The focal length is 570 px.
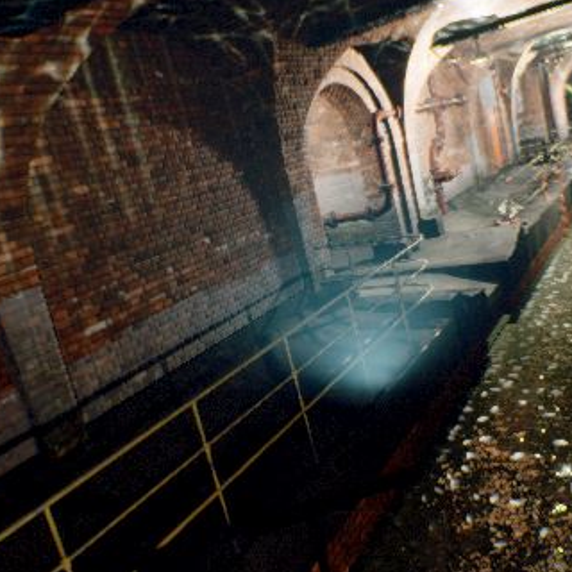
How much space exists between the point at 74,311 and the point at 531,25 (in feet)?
45.9

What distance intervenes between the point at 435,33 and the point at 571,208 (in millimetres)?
9258

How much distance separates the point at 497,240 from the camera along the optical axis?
39.5 feet

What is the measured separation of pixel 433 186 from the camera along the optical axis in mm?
14627

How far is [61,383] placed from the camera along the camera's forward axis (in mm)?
5670

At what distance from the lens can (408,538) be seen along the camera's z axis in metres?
6.94

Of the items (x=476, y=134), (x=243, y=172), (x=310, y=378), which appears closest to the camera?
(x=310, y=378)

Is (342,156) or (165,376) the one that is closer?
(165,376)

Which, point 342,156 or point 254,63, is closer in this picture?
point 254,63

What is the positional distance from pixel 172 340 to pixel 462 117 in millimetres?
13059

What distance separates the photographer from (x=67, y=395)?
18.7ft

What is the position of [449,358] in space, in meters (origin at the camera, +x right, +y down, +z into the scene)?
(2.37, 1.03, 8.30)

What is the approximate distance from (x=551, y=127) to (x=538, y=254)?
18.4m

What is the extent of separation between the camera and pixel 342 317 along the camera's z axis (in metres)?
9.13

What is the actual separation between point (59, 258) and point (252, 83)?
154 inches

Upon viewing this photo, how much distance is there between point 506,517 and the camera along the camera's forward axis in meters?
10.1

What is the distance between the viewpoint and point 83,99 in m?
6.30

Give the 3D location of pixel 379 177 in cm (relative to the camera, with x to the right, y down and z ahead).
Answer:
(202, -234, 1217)

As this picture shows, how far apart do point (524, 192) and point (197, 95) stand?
41.7 feet

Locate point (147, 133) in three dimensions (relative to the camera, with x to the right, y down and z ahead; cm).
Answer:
(-171, -190, 702)

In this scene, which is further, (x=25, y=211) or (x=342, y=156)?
(x=342, y=156)

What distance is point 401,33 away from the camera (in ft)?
35.6

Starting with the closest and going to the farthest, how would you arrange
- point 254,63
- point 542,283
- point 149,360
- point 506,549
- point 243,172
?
point 149,360 < point 254,63 < point 243,172 < point 506,549 < point 542,283
